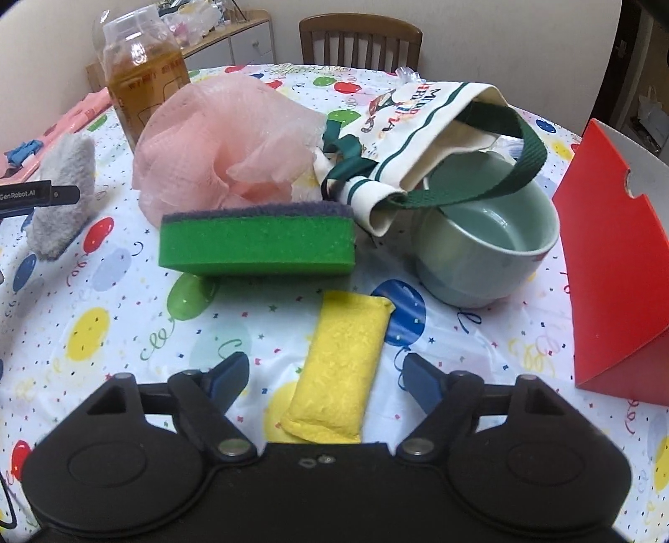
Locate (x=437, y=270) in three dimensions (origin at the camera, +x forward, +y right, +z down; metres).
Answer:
(0.169, 0.062, -0.008)

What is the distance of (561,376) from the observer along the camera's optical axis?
0.163 meters

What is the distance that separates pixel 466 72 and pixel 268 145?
3.618 feet

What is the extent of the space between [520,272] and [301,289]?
0.136 m

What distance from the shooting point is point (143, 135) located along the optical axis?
170mm

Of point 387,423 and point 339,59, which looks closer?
point 387,423

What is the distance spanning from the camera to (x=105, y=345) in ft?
0.606

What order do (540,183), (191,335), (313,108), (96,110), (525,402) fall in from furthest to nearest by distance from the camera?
(96,110) > (313,108) > (540,183) > (191,335) > (525,402)

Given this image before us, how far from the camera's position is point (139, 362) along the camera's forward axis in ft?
0.584

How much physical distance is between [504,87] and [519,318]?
1112 millimetres

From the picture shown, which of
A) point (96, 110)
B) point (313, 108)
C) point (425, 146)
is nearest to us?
point (425, 146)

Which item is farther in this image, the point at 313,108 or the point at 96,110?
the point at 96,110

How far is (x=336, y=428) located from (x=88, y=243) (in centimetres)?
28.9

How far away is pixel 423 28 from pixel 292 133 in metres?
1.046

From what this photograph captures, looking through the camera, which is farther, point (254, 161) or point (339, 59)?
point (339, 59)

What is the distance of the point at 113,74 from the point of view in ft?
0.481

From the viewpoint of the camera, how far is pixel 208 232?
0.150 meters

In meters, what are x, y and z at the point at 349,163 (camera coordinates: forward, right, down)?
(0.173, 0.012, -0.072)

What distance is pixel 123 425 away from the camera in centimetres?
5.4

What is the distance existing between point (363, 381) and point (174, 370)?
4.59 inches

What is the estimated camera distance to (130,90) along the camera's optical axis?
15.7cm

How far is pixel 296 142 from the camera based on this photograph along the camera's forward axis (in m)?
0.175

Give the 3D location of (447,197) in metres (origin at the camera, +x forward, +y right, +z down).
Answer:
(0.136, 0.056, -0.042)
